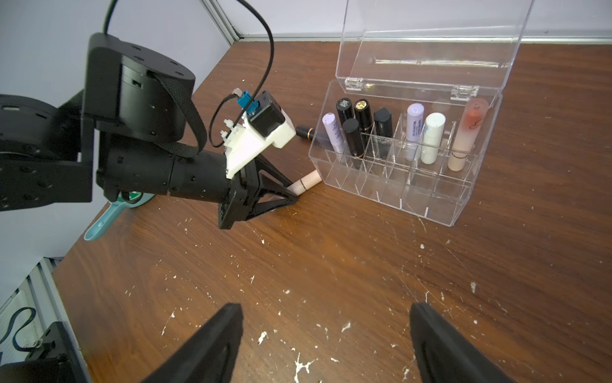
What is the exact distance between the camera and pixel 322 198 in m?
0.329

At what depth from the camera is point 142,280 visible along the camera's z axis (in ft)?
1.228

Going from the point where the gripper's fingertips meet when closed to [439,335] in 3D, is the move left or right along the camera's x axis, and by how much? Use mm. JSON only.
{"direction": "right", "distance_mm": 42}

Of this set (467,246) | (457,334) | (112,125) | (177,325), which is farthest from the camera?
(177,325)

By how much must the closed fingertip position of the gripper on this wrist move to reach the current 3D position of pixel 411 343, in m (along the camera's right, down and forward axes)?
(0.097, 0.094, 0.125)

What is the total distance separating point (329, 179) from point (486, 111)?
0.188 metres

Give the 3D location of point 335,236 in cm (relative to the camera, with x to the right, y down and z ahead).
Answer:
(2.7, 5.6, 29.6)

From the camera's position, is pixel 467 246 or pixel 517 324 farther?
pixel 467 246

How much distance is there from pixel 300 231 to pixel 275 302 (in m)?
0.093

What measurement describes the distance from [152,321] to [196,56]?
2.094 ft

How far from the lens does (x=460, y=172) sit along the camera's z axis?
26.8 cm

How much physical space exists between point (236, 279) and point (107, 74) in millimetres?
258

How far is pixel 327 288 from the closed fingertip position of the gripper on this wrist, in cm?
18.6

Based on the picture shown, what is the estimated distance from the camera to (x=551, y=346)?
188 millimetres

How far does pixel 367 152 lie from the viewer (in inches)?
11.48

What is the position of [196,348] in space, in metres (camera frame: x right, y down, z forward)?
(-0.037, 0.045, 0.067)

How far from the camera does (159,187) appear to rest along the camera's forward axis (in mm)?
218

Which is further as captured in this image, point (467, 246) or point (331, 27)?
point (331, 27)

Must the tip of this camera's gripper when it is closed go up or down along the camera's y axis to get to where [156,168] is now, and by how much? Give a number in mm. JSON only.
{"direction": "up", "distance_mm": 72}

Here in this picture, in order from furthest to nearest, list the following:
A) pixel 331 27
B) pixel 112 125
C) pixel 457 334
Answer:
pixel 331 27 → pixel 112 125 → pixel 457 334

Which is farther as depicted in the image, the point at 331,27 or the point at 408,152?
the point at 331,27

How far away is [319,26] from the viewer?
49.2cm

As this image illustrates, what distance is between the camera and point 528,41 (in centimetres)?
32.8

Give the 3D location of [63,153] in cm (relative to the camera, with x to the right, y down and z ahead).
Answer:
(-19.9, -2.9, 16.8)

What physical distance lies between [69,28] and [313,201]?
596 mm

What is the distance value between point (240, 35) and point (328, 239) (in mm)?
689

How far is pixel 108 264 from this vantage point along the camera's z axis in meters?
0.421
